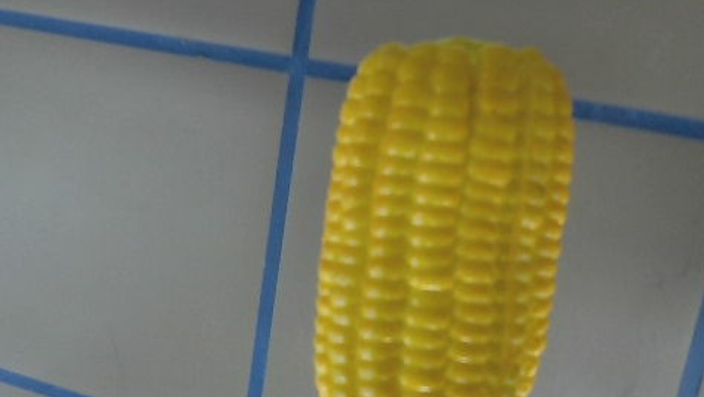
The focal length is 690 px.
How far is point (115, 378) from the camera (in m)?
0.452
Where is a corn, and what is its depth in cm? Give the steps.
Location: (447, 201)
Edge pixels: (318, 294), (547, 325)
Span in pixels = sqrt((547 - 318)^2 + (325 - 294)^2) = 231 px
Physical span: about 4.5 cm
Distance from the camera = focal length * physical span / span in pixels = 690 * 4.5 / 231 = 13.4 cm
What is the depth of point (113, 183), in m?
0.429
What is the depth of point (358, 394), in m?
0.131
